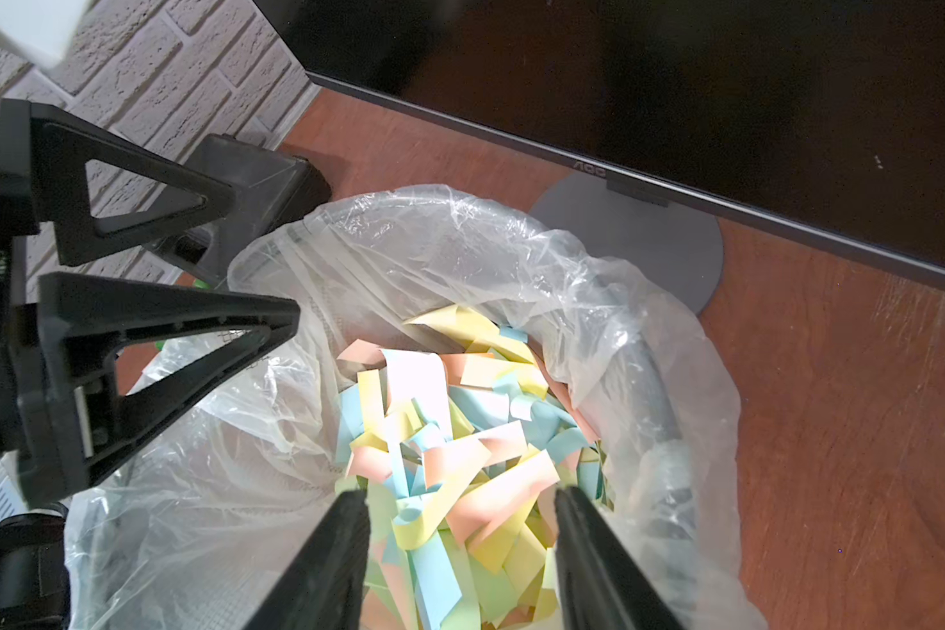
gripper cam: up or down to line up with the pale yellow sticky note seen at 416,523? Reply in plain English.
In the wrist camera frame, the gripper points at the pale yellow sticky note seen at 416,523 by going down.
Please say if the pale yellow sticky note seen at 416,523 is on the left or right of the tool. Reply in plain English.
Compared with the jaws, the pale yellow sticky note seen at 416,523 is off to the left.
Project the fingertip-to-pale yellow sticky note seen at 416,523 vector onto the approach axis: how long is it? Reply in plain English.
The pale yellow sticky note seen at 416,523 lies ahead of the gripper tips, along the gripper axis, by 9.4 cm.
